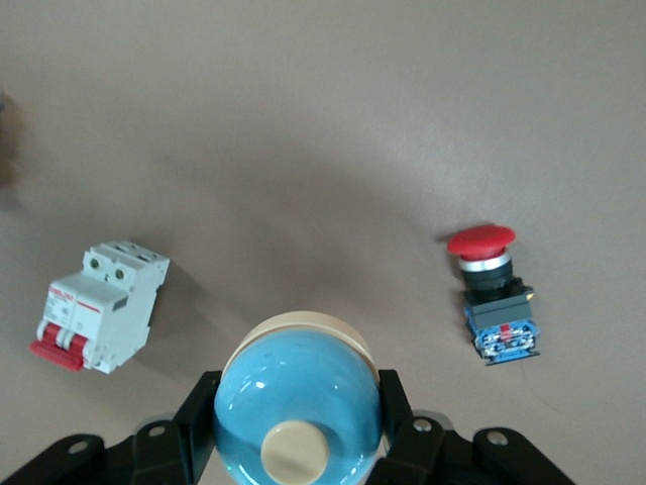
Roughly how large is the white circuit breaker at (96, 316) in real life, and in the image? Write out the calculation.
Actual size ≈ 8.2 cm
Edge pixels: (80, 369), (120, 243)
Size in the image = √((120 − 80)² + (369 − 243)²) = 132 px
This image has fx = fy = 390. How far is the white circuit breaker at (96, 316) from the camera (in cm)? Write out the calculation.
Distance = focal length × actual size ÷ size in the image = 390 × 8.2 ÷ 132 = 24.2 cm
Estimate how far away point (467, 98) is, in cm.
23.4
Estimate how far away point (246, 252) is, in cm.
27.0
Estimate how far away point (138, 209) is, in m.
0.28
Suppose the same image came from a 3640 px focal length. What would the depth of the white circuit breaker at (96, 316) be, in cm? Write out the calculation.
Distance = focal length × actual size ÷ size in the image = 3640 × 8.2 ÷ 132 = 226.1 cm
